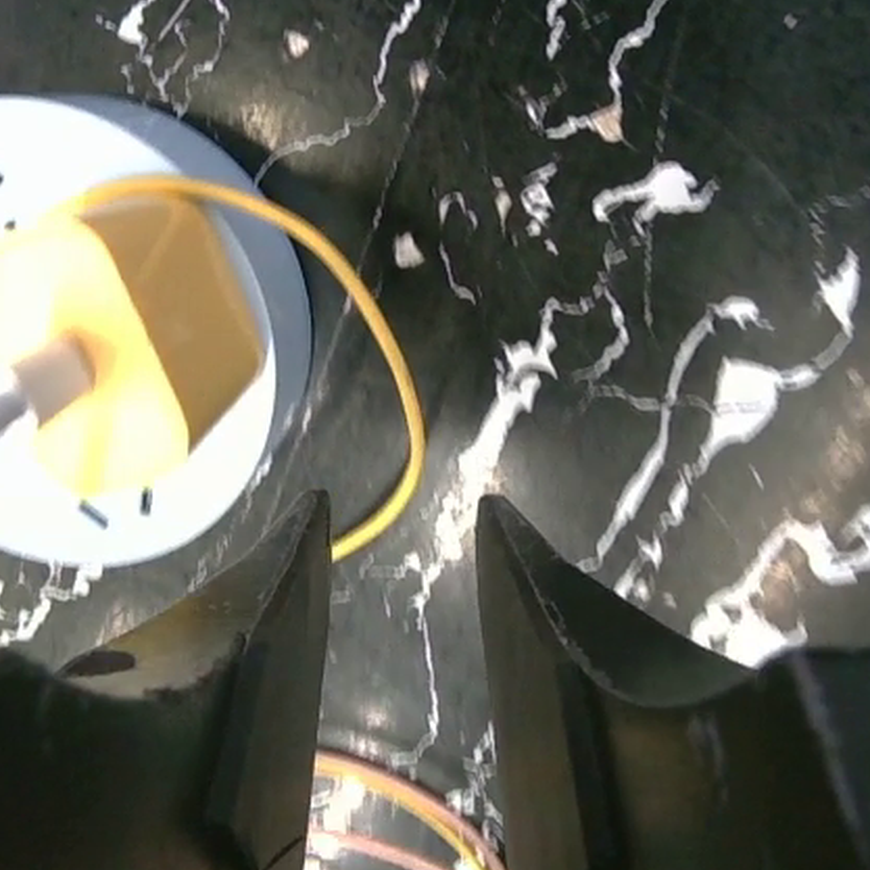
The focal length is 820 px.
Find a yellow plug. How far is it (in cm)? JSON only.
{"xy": [134, 280], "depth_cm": 12.0}
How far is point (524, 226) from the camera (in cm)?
17.4
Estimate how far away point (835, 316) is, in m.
0.17
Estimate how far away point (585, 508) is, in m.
0.19
